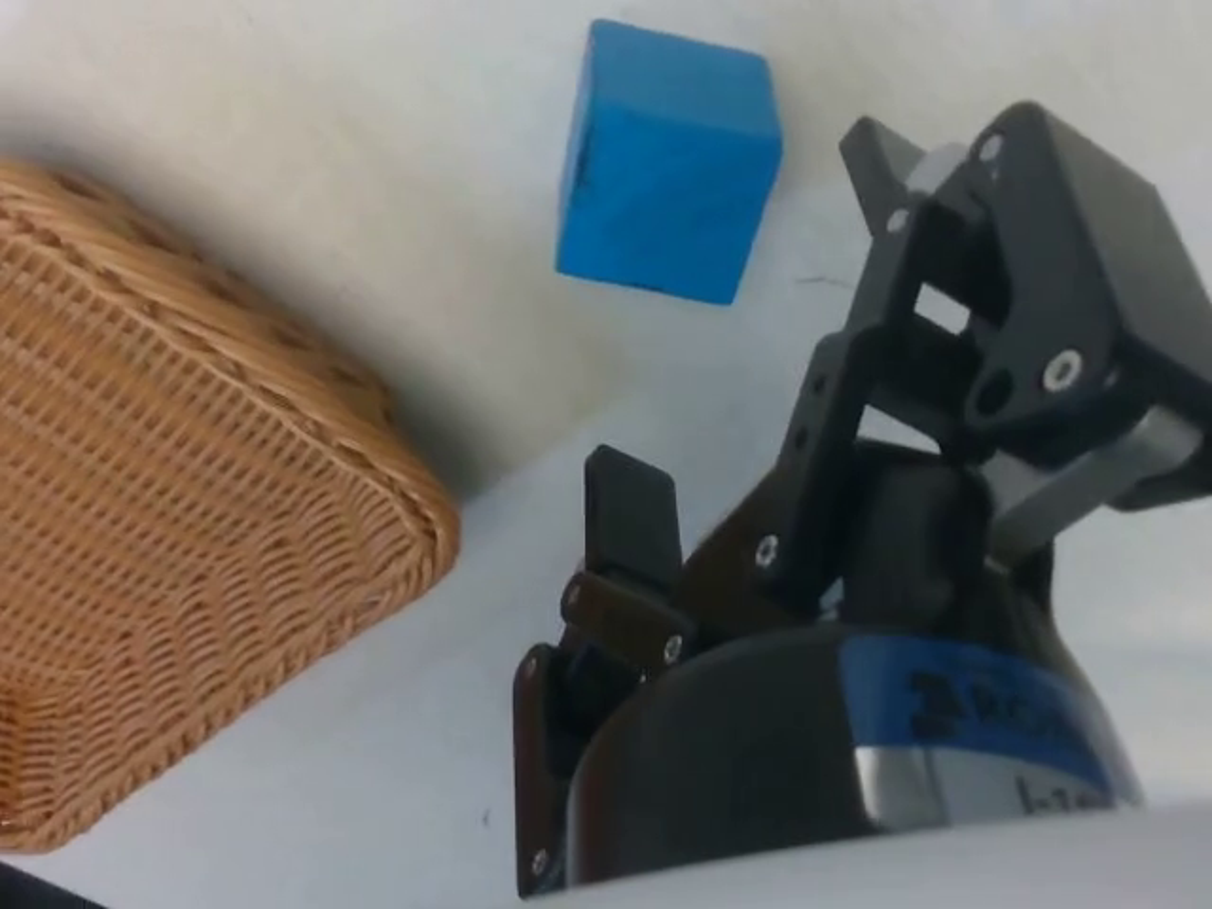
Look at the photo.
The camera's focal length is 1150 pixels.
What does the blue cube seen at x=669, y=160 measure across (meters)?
Roughly 0.051 meters.

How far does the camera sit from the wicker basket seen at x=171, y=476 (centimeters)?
Roughly 40.0 centimeters.

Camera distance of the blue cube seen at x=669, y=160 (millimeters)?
Roughly 280 millimeters.

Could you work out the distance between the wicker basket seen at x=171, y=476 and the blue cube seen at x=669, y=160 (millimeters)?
Roughly 218 millimeters.

